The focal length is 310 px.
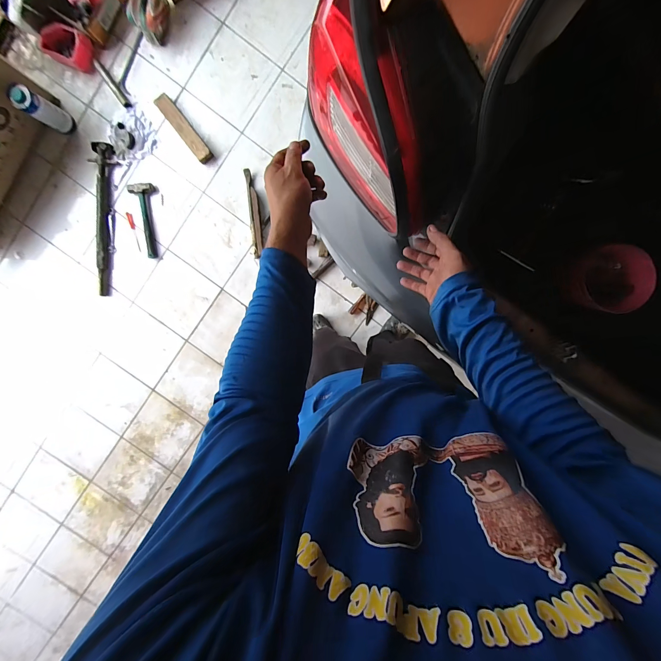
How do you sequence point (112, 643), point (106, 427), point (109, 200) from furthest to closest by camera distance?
point (106, 427) > point (109, 200) > point (112, 643)

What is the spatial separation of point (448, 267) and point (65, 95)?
2.084m

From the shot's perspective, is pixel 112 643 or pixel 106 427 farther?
pixel 106 427

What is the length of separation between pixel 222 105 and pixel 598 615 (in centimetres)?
186.8

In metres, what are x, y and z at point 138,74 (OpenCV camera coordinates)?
(-0.899, -1.196, 1.436)

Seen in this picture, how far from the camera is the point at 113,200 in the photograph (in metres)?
1.475

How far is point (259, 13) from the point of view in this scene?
142.4cm

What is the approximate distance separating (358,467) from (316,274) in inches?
47.88

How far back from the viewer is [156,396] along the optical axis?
160.4 cm

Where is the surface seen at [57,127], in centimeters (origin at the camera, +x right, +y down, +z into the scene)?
(-126.7, -94.1, 142.6)

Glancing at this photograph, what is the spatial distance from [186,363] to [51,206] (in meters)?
1.041

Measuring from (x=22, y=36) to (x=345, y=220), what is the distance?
2039 mm

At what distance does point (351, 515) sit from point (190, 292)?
151.1 cm

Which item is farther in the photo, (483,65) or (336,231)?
(336,231)

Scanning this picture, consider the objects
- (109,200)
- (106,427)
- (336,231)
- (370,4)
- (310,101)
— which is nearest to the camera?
(370,4)

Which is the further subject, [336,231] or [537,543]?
[336,231]

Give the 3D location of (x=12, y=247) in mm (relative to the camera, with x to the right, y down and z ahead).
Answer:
(-1548, -403, 1496)

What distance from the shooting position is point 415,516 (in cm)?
24.5

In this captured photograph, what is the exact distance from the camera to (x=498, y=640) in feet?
0.565

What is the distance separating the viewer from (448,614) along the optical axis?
186mm

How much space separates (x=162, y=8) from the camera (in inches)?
53.30

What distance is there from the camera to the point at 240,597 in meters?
0.184

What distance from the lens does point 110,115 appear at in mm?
1449
